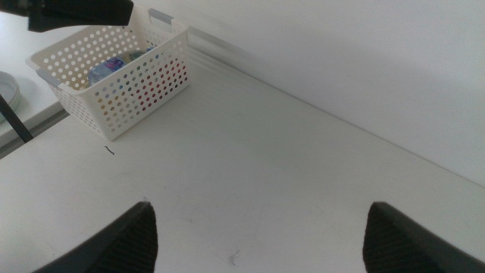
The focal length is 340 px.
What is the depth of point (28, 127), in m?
0.724
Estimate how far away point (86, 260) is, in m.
0.079
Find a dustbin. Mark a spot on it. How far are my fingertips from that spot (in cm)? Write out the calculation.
Where the fingertips would meet: at (258, 230), depth: about 11.9 cm
Dustbin: at (136, 83), depth: about 65.5 cm
Ahead = object depth - fingertip depth = 65.5 - 11.9 = 53.6 cm
Right of the fingertips: about -20.0 cm
Down from the fingertips: about -13.6 cm
Distance = sqrt(ahead^2 + right^2 + down^2) = sqrt(53.6^2 + (-20.0)^2 + (-13.6)^2) = 58.8 cm
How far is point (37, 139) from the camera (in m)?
0.696
